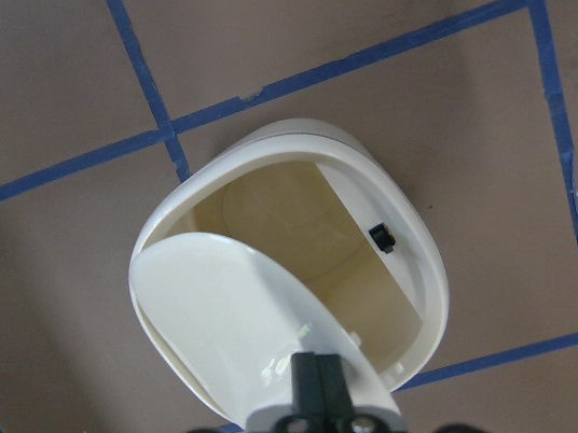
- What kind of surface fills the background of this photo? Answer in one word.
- Tile
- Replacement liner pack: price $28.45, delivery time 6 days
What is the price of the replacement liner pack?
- The replacement liner pack costs $28.45.
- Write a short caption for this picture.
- White bin with its lid partly open
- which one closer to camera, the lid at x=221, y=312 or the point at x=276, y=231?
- the lid at x=221, y=312
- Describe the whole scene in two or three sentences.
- A white, rounded container with a cream-coloured inside is seen from above, with its smooth white cover tilted partly open. It stands on brownish-grey squares separated by blue lines. Dark parts of a gripper show at the bottom edge, close to the cover.
